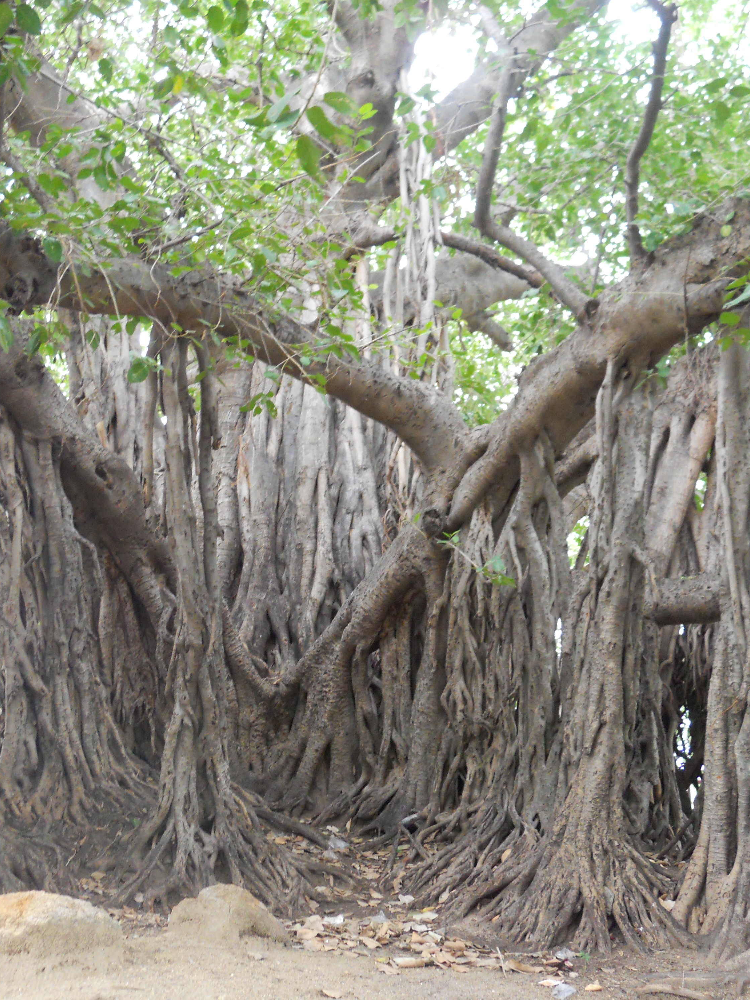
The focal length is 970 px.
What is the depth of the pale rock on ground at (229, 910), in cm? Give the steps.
Edge pixels: (168, 925), (286, 929)
Physical size ≈ 36.1 cm
Size in pixels = √((286 − 168)² + (929 − 925)²) = 118 px
Distance from the camera = focal length × physical size / size in pixels = 970 × 36.1 / 118 = 296.8 cm
